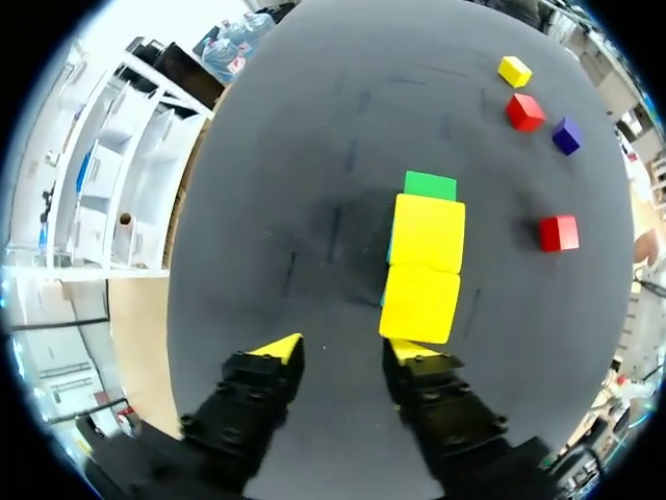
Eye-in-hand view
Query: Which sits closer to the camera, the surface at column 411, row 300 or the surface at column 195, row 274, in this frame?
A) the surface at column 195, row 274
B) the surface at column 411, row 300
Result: B
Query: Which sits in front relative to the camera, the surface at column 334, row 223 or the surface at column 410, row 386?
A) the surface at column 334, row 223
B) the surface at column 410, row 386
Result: B
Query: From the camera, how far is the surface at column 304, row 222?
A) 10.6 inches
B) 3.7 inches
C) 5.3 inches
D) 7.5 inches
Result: D
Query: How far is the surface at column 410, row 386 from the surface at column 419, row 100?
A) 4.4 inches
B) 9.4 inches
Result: B
